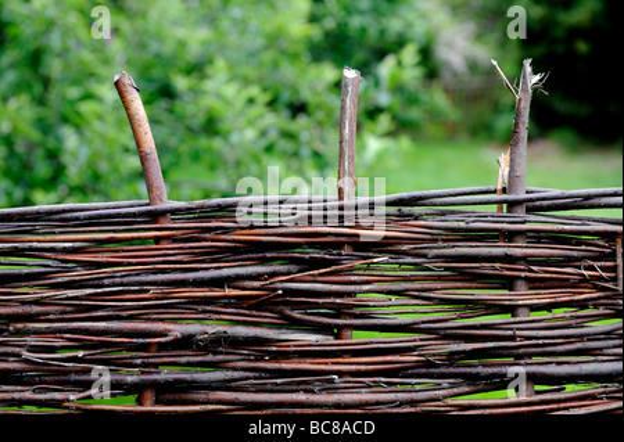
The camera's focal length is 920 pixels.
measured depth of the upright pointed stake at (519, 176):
130.8 centimetres
